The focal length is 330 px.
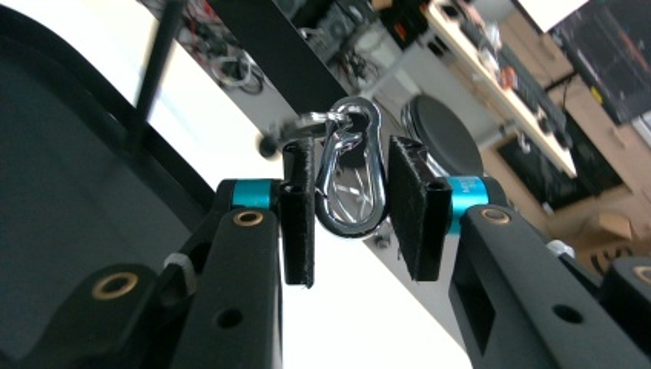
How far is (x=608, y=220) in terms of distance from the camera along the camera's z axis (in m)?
1.955

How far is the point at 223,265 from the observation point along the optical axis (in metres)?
0.060

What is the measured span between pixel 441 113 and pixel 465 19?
0.440 metres

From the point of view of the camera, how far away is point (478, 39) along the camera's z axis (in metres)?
1.166

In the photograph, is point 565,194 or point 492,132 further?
point 565,194

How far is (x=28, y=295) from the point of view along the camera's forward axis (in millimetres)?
191

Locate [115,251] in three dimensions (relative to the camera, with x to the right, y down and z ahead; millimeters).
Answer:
(-143, 46, 227)

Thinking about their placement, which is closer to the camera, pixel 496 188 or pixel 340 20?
pixel 496 188

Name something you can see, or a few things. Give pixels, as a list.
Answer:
- carabiner (349,188)

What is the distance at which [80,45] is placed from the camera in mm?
285

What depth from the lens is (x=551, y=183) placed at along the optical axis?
2178mm

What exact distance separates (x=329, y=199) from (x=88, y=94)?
0.255 meters

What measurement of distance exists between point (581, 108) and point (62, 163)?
233.8 cm

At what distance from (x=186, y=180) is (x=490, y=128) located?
1704mm

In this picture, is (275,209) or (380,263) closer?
(275,209)

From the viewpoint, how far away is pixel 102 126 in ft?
0.846

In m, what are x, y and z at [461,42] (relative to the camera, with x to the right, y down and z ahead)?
(0.450, -0.467, 1.095)

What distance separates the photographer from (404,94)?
80.64 inches
